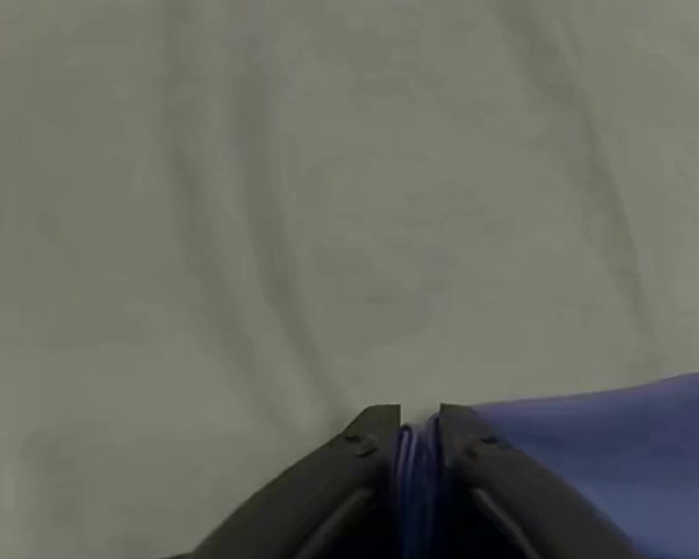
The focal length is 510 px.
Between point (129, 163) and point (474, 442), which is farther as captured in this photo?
point (129, 163)

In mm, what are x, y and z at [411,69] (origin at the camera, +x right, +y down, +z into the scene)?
(21, -74, 167)

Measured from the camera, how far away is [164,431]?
0.432ft

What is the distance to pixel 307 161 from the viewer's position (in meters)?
0.156

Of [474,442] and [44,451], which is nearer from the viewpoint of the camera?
[474,442]

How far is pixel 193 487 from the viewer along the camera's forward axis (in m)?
0.127

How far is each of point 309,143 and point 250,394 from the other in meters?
0.079

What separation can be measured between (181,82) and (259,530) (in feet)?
0.494

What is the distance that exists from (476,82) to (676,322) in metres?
0.106

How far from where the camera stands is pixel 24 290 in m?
0.145

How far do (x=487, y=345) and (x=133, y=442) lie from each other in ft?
0.332

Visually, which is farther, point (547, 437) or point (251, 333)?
point (251, 333)

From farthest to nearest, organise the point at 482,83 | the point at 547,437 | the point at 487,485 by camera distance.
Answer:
the point at 482,83
the point at 547,437
the point at 487,485

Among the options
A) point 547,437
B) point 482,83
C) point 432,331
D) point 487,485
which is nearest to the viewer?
point 487,485

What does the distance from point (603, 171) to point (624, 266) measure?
0.113 feet

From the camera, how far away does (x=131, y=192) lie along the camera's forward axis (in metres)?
0.154

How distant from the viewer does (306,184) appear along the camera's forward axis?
15.4 cm

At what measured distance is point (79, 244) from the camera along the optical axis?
0.149 metres

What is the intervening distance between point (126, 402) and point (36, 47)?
154 mm

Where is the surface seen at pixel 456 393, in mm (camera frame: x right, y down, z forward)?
(28, 31, 133)

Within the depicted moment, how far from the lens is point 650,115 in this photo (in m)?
0.159

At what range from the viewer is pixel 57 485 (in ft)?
0.416

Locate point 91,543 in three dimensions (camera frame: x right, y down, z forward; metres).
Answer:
(-0.073, 0.075, 0.122)
